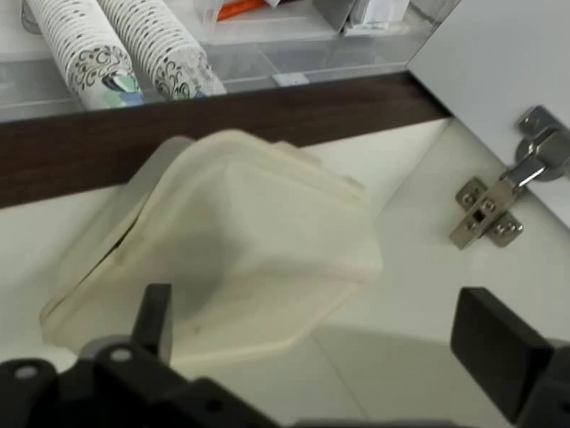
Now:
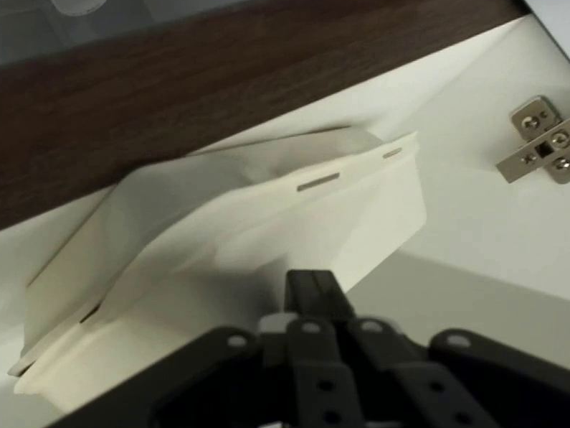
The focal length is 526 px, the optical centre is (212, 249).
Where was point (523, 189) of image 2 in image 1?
[472, 255]
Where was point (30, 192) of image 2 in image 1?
[69, 180]
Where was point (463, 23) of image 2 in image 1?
[396, 119]
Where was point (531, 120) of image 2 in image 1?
[468, 196]
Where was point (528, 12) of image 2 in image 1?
[450, 115]
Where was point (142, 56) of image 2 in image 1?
[153, 117]
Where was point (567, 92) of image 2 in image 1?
[489, 170]
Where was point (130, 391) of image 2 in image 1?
on the gripper
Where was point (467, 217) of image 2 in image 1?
[438, 289]
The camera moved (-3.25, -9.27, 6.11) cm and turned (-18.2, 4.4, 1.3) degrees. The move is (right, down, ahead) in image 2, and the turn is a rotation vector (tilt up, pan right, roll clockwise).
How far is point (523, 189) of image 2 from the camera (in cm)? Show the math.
Same point in image 1: (472, 255)
Lens distortion: small
With the camera's turn undone = (472, 255) rotated by (18.2, -4.4, -1.3) degrees = (433, 80)
Disparity in y = 80 - 189 = -109 px
Pixels from centre = 80 - 249 = -169 px
Depth = (focal length * move down - pixels from centre * move ahead) / disparity = (526 * (-9.27) - (-169) * 6.11) / (-109) = (-4876.02 - (-1032.59)) / (-109) = -3843.43 / (-109) = 35.3 cm
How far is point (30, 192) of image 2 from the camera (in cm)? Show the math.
Same point in image 1: (69, 180)
Lens distortion: small
With the camera's turn undone = (69, 180) rotated by (18.2, -4.4, -1.3) degrees = (4, -4)
Disparity in y = -4 - 192 = -196 px
Pixels from centre = -4 - 249 = -253 px
Depth = (focal length * move down - pixels from centre * move ahead) / disparity = (526 * (-9.27) - (-253) * 6.11) / (-196) = (-4876.02 - (-1545.83)) / (-196) = -3330.19 / (-196) = 17.0 cm
